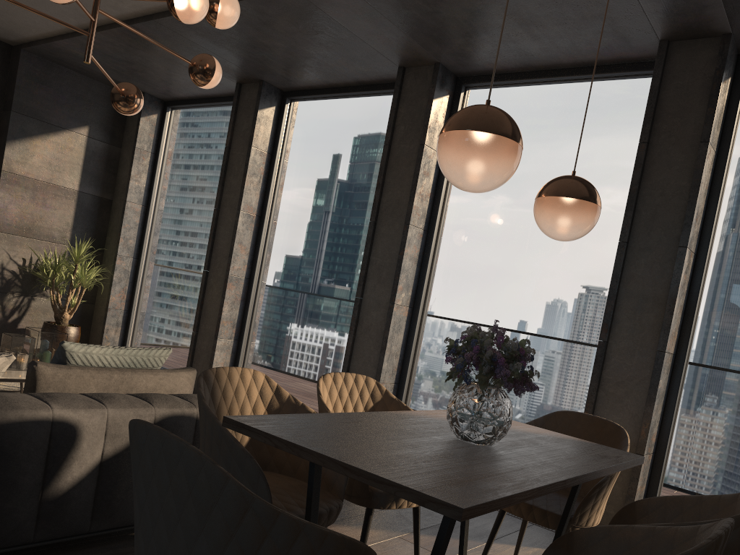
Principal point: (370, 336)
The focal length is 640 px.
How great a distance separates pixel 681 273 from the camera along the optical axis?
3594 millimetres

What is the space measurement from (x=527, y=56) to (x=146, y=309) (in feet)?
15.9

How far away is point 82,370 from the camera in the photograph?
263 cm

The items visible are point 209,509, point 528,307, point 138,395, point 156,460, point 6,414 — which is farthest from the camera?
point 528,307

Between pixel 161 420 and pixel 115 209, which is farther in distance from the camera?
pixel 115 209

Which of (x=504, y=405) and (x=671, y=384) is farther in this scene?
(x=671, y=384)

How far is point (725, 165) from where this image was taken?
3.73 metres

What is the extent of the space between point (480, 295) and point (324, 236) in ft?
5.40

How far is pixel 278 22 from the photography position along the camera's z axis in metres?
4.52

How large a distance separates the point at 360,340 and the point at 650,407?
2163mm

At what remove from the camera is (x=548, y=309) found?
435 cm

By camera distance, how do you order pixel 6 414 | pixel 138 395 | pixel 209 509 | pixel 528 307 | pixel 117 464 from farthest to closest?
pixel 528 307, pixel 138 395, pixel 117 464, pixel 6 414, pixel 209 509

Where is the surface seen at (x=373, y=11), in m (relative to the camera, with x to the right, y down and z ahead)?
(0.02, -2.08, 4.08)

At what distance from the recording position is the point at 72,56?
618 centimetres

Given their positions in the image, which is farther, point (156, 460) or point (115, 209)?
point (115, 209)

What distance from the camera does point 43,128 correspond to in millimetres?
6549

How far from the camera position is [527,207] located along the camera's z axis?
4503 millimetres

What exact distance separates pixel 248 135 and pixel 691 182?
3892 millimetres

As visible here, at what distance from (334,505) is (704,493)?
2590 mm

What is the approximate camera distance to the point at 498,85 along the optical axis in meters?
4.72

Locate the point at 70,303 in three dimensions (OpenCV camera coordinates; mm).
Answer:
(-3132, -336, 6673)

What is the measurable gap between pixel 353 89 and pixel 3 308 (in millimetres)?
4191

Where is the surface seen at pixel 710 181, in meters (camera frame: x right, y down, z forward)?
(2.00, -0.91, 3.75)
